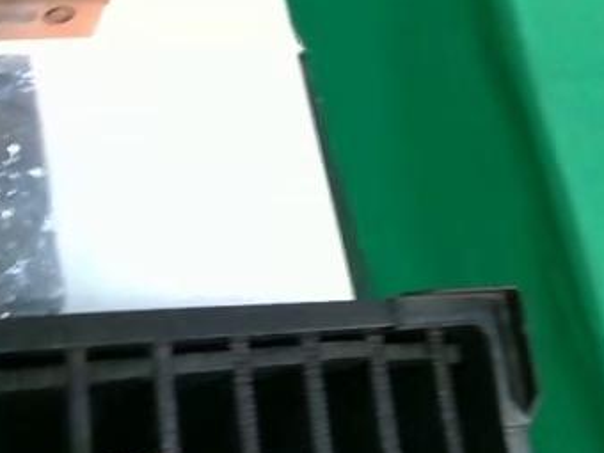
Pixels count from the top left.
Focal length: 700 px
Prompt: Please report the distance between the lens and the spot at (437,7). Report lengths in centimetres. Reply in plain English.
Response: Its depth is about 81.6 cm.

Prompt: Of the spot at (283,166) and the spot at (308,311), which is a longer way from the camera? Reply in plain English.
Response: The spot at (283,166) is farther.

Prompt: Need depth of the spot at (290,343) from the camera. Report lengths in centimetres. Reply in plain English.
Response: It's about 34.8 cm away.

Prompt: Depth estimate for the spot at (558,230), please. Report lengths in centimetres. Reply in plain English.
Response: About 69.3 cm.

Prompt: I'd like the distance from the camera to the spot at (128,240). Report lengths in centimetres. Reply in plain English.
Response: Somewhere near 45.4 cm.

